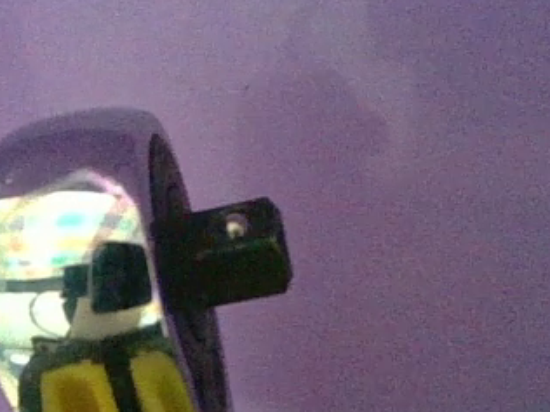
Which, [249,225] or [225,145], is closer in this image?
[249,225]

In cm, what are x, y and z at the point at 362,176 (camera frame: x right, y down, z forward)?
(1.1, -0.4, 9.4)

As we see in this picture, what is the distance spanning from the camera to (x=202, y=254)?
0.062 metres

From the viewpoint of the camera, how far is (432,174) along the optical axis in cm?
9.2

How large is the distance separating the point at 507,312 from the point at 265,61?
4.6 cm

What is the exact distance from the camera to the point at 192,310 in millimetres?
64

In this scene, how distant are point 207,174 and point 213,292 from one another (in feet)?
0.122

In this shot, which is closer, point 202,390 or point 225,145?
point 202,390

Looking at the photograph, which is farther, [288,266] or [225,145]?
[225,145]

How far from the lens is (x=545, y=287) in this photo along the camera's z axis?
0.301 feet

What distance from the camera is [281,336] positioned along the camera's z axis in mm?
102

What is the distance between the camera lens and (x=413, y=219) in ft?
0.308

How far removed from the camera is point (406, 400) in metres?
0.100

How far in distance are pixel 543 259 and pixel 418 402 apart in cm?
2.6

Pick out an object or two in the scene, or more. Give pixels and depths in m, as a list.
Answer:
- chrome ratchet wrench [94, 249]: 0.056 m

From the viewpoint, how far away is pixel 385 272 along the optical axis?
0.316 feet

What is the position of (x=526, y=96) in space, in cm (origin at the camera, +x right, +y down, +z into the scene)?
(3.0, -1.3, 8.8)
